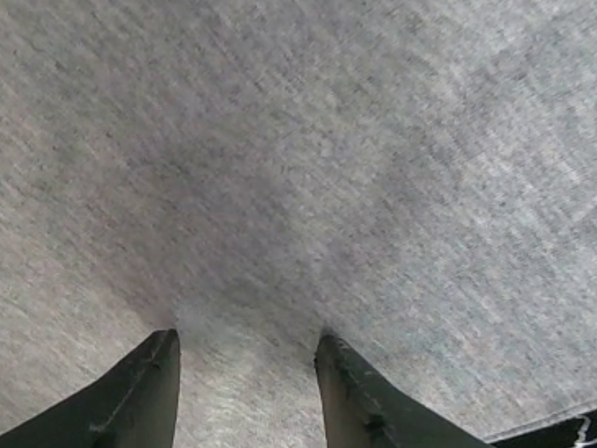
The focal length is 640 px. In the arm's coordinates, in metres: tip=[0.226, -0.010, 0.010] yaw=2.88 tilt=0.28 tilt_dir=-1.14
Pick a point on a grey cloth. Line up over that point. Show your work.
Grey cloth: at (445, 120)
Spot straight below the gripper: (254, 333)
Gap right in the image ≈ 0.034 m
Gap up in the image ≈ 0.060 m
Image right, in the arm's axes = (cos(yaw), sin(yaw)) = (cos(2.88), sin(2.88)) = (-0.966, 0.259)
Image up, in the arm's axes = (-sin(yaw), cos(yaw)) = (-0.259, -0.966)
Move = gap right × image right + gap up × image up = 0.034 × (-0.966, 0.259) + 0.060 × (-0.259, -0.966) = (-0.048, -0.049) m
Target = tip + move = (0.226, -0.010) + (-0.048, -0.049) = (0.178, -0.059) m
Distance to move = √((-0.048)² + (-0.049)²) = 0.069 m
Lined up before moving (within 0.02 m)? 0.069 ≥ 0.02, so no
